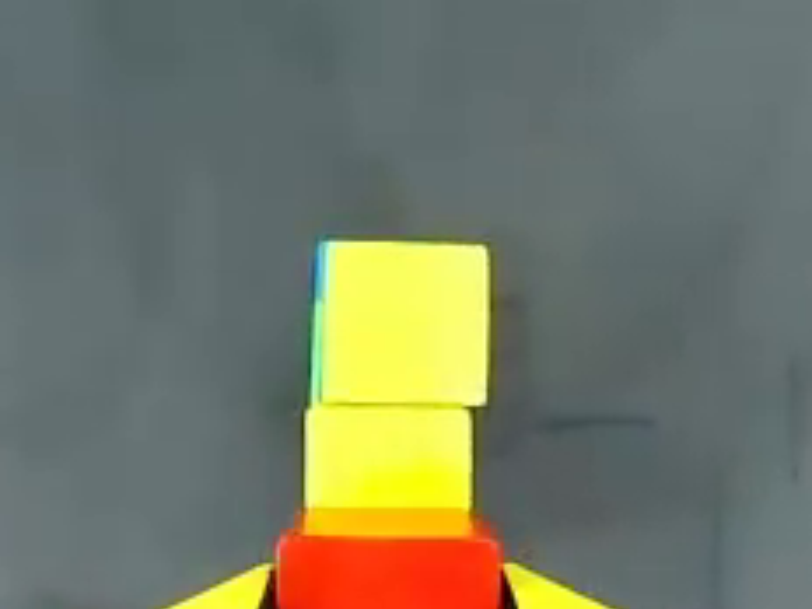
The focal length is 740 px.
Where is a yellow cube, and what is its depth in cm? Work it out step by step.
Position in the image: (404, 313)
Edges: (316, 323), (488, 323)
Apparent size = 488 - 316 = 172 px
Physical size: about 3.1 cm
Distance = focal length * physical size / apparent size = 740 * 3.1 / 172 = 13.3 cm
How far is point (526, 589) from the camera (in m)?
0.102
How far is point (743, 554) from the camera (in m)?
0.220
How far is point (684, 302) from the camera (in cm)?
22.8
